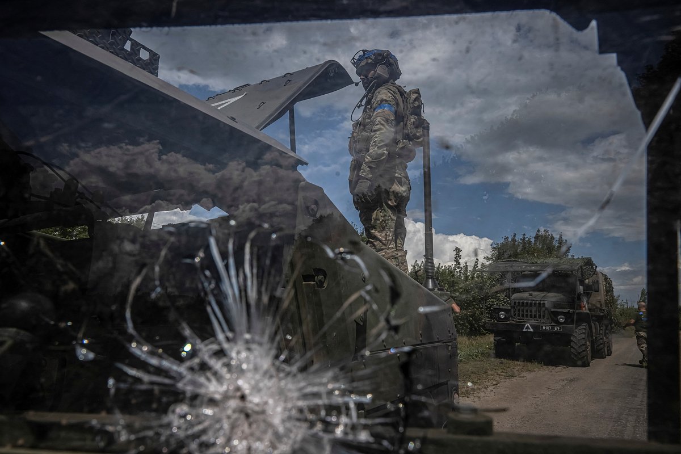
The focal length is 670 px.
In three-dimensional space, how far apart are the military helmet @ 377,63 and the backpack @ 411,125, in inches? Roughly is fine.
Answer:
Estimated: 19 inches.
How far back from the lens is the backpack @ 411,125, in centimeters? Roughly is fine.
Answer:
Roughly 462 centimeters.
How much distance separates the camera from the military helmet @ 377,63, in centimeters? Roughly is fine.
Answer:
The depth is 448 centimeters.
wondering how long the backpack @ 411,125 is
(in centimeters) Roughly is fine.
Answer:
It's 50 centimeters long.
